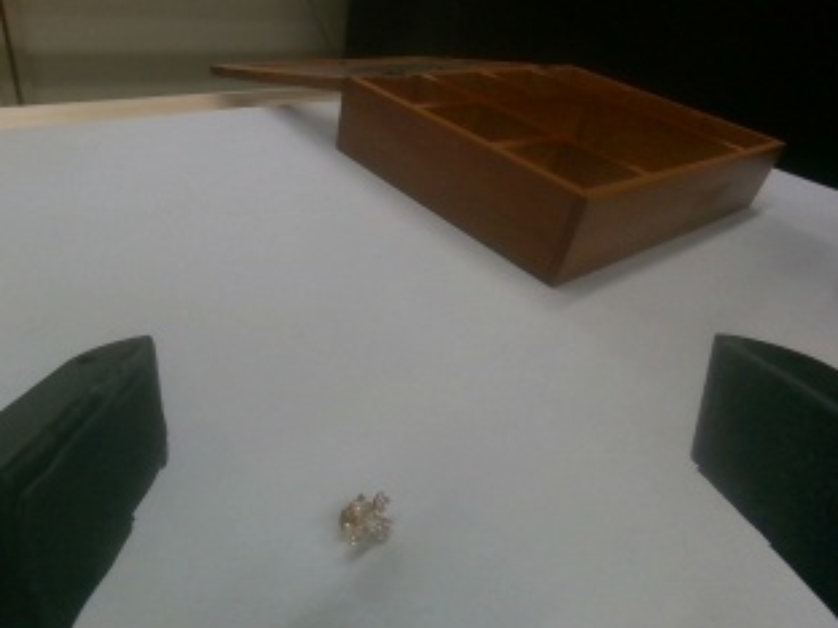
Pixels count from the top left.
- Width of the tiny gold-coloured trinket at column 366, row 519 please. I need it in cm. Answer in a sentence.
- The tiny gold-coloured trinket at column 366, row 519 measures 1.5 cm across.
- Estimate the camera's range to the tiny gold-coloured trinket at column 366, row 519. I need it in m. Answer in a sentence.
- The camera is separated from the tiny gold-coloured trinket at column 366, row 519 by 0.170 m.
